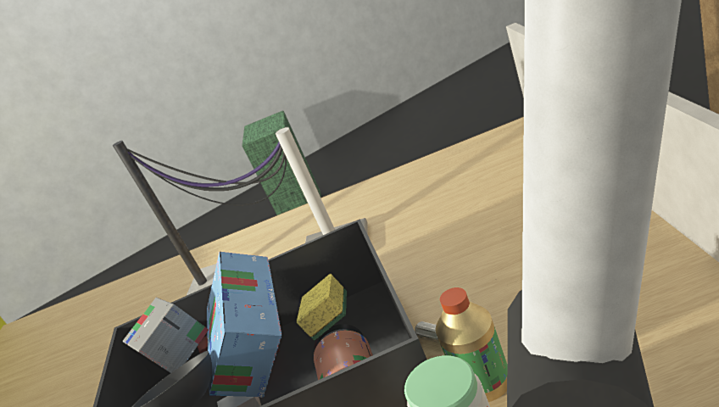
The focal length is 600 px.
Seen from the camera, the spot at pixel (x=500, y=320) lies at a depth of 0.79 m.
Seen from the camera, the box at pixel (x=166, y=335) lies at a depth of 0.78 m.
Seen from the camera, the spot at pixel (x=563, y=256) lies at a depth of 0.38 m.
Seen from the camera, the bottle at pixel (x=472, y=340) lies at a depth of 0.64 m.
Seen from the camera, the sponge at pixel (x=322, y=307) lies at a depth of 0.76 m.
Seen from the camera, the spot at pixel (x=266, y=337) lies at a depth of 0.71 m.
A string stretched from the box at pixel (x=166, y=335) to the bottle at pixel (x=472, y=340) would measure 0.40 m.
